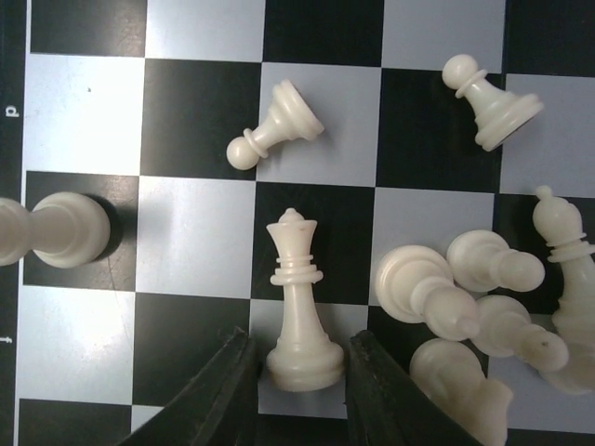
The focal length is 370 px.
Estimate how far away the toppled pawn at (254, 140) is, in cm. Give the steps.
Actual size ≈ 2.5 cm
Endpoints: (227, 161), (306, 104)
Size in pixels = √((306 − 227)² + (161 − 104)²) = 97 px
Depth = focal length × actual size ÷ size in pixels = 370 × 2.5 ÷ 97 = 9.5 cm
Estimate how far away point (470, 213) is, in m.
0.096
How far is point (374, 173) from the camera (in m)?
0.096
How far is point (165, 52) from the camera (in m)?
0.096
